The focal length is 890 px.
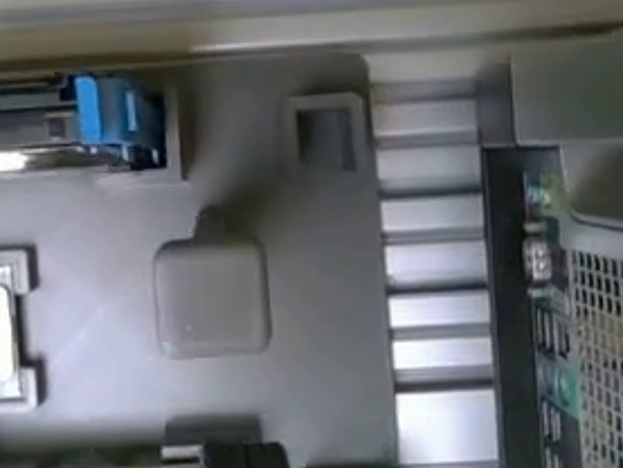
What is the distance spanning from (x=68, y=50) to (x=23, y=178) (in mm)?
57

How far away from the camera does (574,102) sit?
10.57 inches

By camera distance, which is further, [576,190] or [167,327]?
[576,190]

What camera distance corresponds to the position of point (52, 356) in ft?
1.171

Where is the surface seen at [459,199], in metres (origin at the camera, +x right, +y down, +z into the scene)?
(0.060, -0.015, 0.377)

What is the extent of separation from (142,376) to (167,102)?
0.379ft

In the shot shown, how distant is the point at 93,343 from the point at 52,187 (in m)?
0.065

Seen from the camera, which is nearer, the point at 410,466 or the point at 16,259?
the point at 16,259

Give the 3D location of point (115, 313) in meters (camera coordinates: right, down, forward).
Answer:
(-0.080, 0.033, 0.359)

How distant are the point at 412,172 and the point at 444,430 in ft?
0.349

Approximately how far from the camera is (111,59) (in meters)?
0.357

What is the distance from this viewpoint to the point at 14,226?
35.1 cm

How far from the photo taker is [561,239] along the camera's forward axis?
0.327 meters

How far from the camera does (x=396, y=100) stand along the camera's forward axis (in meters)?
0.371

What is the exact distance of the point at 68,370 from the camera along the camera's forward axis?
1.175 ft

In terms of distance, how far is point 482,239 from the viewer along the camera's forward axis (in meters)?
0.380

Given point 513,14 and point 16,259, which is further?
point 513,14
